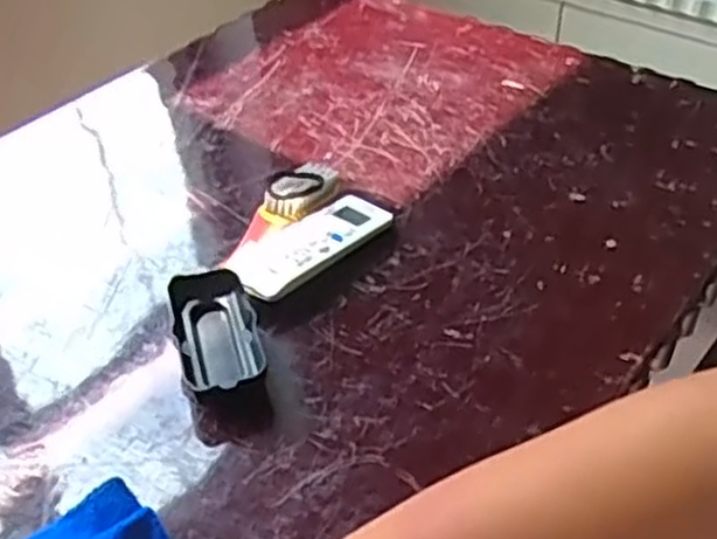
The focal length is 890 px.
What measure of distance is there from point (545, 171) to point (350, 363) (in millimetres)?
268

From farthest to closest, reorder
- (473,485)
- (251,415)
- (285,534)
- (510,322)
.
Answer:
(510,322), (251,415), (285,534), (473,485)

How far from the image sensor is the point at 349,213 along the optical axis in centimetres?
68.0

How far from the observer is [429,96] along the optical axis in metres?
0.841

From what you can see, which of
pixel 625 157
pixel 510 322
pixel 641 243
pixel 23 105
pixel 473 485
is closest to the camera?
pixel 473 485

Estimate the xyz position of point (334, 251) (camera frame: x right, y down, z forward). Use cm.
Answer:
(-1.7, -1.2, 63.9)

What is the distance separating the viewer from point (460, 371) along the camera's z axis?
1.883 ft

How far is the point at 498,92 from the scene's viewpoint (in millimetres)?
845

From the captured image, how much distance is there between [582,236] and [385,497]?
0.278 m

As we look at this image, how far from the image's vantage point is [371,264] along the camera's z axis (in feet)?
2.155

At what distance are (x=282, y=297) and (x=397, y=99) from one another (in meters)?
0.304

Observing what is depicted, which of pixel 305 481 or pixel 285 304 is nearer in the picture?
pixel 305 481

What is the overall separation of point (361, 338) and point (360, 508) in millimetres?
138

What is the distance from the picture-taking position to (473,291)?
0.633 m

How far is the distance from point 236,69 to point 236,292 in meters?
0.348

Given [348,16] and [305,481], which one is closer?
[305,481]

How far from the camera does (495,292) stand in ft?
2.065

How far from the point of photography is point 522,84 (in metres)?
0.852

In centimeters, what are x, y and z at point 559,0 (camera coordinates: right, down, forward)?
(30.4, -40.5, 136.9)

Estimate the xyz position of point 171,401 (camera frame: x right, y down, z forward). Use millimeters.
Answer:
(-120, 84, 564)

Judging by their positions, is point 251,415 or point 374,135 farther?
point 374,135

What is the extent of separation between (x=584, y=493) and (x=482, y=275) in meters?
0.337

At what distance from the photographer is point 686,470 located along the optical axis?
30.1cm
